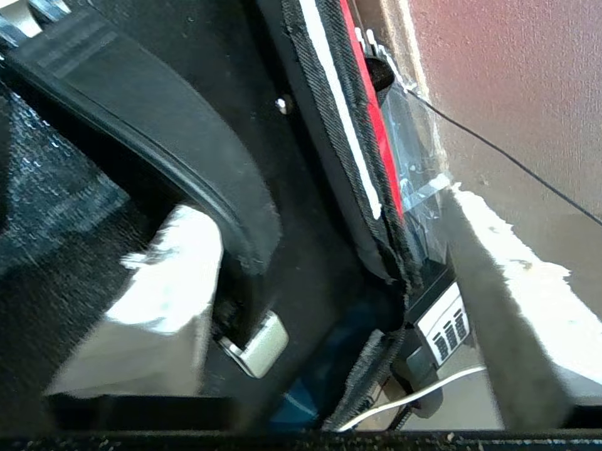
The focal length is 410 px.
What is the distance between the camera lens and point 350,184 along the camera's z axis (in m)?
0.191

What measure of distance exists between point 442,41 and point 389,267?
0.224 m

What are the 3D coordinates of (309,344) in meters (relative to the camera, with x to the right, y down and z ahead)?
(0.005, 0.067, 0.227)

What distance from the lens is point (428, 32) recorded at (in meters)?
0.338

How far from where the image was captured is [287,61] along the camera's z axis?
162 mm

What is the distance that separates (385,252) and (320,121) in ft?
0.267

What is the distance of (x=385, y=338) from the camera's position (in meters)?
0.237

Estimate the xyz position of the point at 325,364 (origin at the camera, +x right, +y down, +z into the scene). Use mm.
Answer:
(14, 79, 229)

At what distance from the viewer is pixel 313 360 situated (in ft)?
0.748

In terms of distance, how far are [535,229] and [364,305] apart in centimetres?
28.0

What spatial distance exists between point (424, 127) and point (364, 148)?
24.5 cm

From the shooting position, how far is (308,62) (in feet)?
0.520

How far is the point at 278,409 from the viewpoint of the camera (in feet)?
0.726

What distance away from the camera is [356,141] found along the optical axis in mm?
182

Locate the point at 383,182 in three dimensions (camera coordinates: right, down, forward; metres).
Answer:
(0.040, -0.021, 0.198)

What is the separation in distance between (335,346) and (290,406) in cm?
4.2

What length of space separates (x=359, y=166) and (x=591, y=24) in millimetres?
229

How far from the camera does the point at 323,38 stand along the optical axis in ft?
0.514
